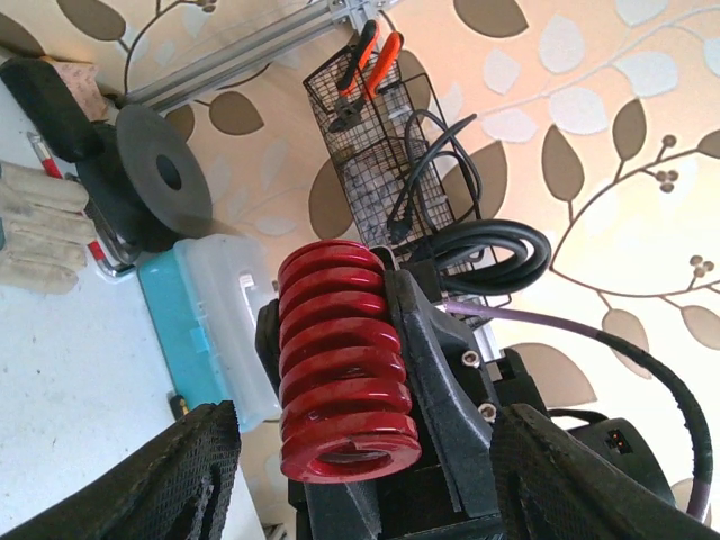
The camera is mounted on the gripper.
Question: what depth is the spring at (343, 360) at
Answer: 9.6 centimeters.

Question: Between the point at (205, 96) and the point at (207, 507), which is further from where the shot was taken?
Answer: The point at (205, 96).

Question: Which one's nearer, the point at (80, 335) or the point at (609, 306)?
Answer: The point at (80, 335).

